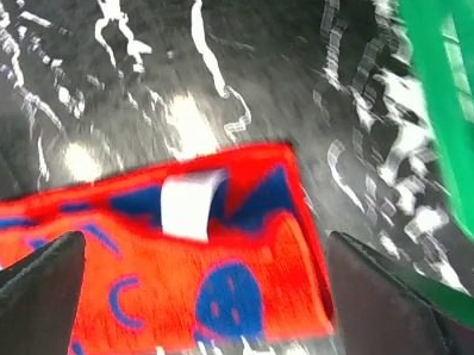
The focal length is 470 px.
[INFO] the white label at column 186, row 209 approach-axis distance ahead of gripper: 69mm
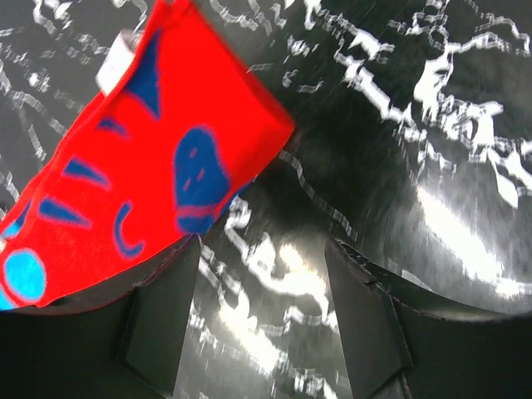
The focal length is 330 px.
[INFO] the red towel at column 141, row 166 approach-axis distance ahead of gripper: 81mm
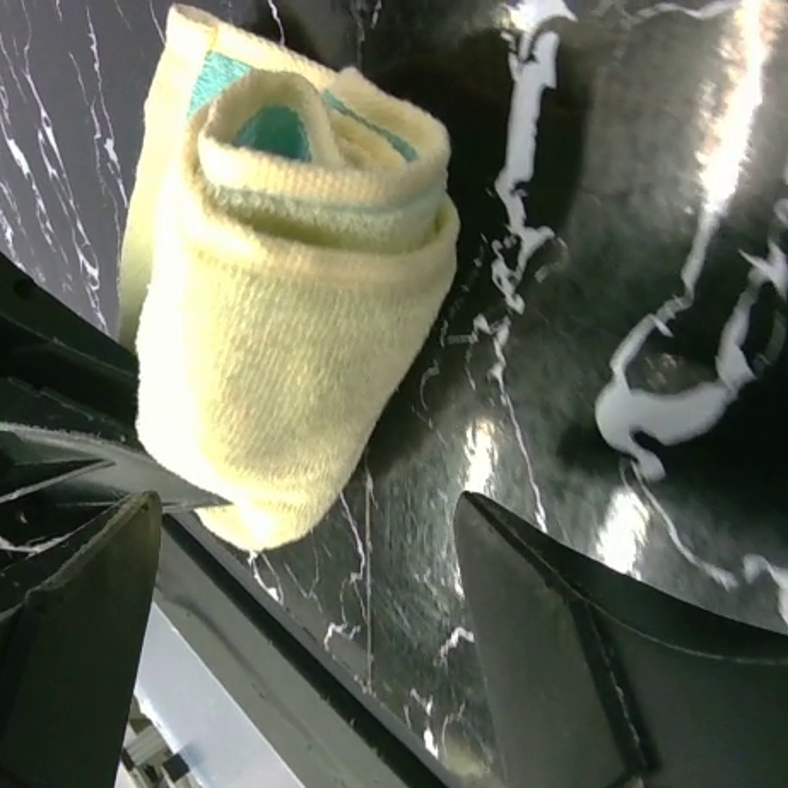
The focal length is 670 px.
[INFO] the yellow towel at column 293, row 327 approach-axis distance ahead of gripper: 8mm
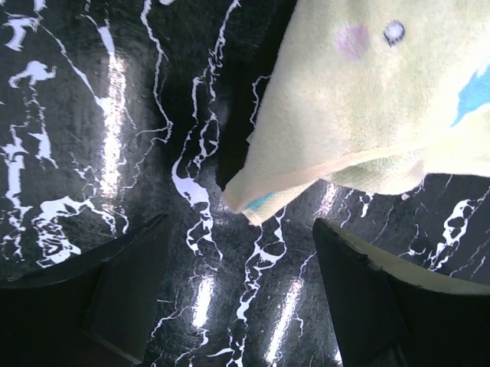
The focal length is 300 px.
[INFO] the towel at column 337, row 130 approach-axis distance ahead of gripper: 32mm
